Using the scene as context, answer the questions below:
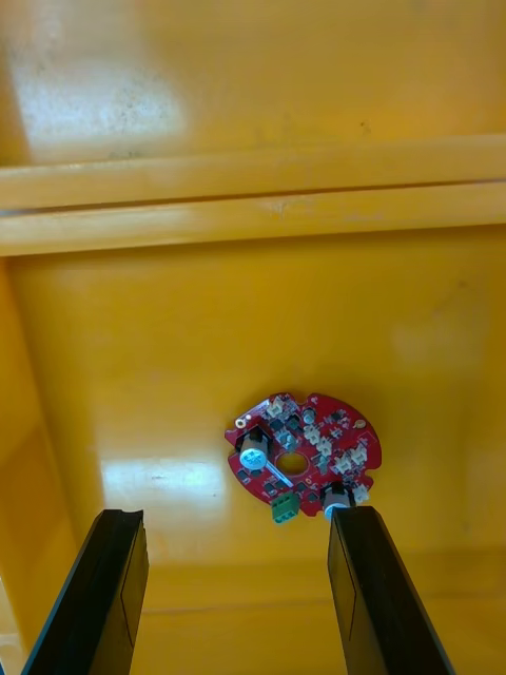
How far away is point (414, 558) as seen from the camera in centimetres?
28.9

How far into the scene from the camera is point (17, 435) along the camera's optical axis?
22.8cm

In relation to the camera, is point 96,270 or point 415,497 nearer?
point 96,270

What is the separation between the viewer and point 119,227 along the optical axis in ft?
0.513

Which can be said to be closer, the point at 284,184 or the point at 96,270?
the point at 284,184

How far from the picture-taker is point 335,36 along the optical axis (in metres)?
0.191

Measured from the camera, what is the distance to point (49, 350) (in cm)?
24.1

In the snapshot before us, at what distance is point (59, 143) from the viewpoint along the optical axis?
0.206m

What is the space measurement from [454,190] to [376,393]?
0.133m

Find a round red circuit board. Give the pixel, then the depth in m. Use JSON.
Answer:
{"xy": [302, 457], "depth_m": 0.256}

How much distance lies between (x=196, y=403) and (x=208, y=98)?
16.6cm

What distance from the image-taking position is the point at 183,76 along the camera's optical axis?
19.7cm

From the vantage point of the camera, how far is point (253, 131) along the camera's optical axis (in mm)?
204

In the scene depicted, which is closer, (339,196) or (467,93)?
(339,196)

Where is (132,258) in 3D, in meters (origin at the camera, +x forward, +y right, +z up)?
(0.224, -0.060, 0.037)

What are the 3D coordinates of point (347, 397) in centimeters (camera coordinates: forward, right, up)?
(24.9, 6.3, -4.2)

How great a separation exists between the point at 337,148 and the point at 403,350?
13.4 centimetres

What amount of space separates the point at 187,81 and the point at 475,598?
385mm
